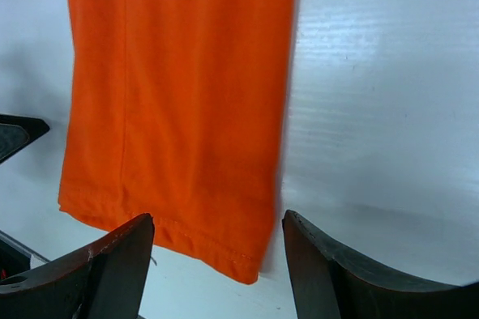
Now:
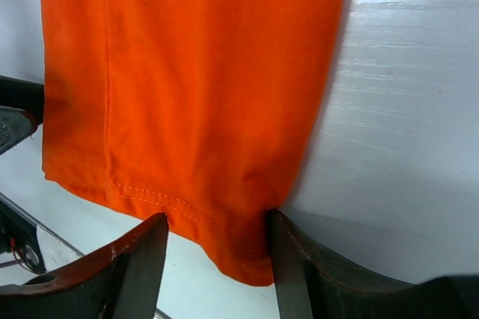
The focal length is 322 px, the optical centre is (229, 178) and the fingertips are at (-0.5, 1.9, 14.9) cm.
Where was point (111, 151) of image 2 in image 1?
[123, 187]
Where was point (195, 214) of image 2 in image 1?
[190, 232]
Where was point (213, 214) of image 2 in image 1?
[206, 228]
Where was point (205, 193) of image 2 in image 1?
[199, 214]
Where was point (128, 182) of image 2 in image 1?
[136, 210]
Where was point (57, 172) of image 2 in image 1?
[71, 204]
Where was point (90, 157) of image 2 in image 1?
[101, 191]
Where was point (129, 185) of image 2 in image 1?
[136, 212]
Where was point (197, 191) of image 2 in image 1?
[192, 213]
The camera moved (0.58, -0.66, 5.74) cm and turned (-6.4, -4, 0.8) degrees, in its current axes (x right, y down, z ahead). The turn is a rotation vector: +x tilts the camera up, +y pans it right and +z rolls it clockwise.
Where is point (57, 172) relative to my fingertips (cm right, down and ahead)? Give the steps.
Match in image 1: (71, 204)
Lens distortion: small
Corrected for the turn = (71, 204) rotated by (6.4, 4, -0.8) degrees = (99, 170)
Disparity in x = 99 − 57 = 42 px
Pixels from centre = 99 − 229 = -130 px
Depth = (focal length × move right − pixels from centre × move ahead) / disparity = (322 × 0.58 − (-130) × 5.74) / 42 = (186.76 − (-746.2)) / 42 = 932.96 / 42 = 22.2 cm
Right of the camera = (x − centre x) × depth / focal length = (57 − 229) × 22.2 / 322 = -11.9 cm
Down from the camera = (y − centre y) × depth / focal length = (172 − 178) × 22.2 / 322 = -0.4 cm
Offset = (right, down, depth) − fingertips = (-11.9, -0.4, 22.2) − (-0.5, 1.9, 14.9) = (-11.4, -2.3, 7.3) cm
Between the fingers? no
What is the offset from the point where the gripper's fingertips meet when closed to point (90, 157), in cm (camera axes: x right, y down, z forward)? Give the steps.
Match in image 1: (101, 191)
Lens distortion: small
Corrected for the turn = (101, 191) rotated by (6.4, 4, -0.8) degrees = (126, 157)
Disparity in x = 126 − 90 = 36 px
Pixels from centre = 126 − 229 = -103 px
Depth = (focal length × move right − pixels from centre × move ahead) / disparity = (322 × 0.58 − (-103) × 5.74) / 36 = (186.76 − (-591.22)) / 36 = 777.98 / 36 = 21.6 cm
Right of the camera = (x − centre x) × depth / focal length = (90 − 229) × 21.6 / 322 = -9.3 cm
Down from the camera = (y − centre y) × depth / focal length = (157 − 178) × 21.6 / 322 = -1.4 cm
Offset = (right, down, depth) − fingertips = (-9.3, -1.4, 21.6) − (-0.5, 1.9, 14.9) = (-8.8, -3.3, 6.7) cm
Between the fingers? no
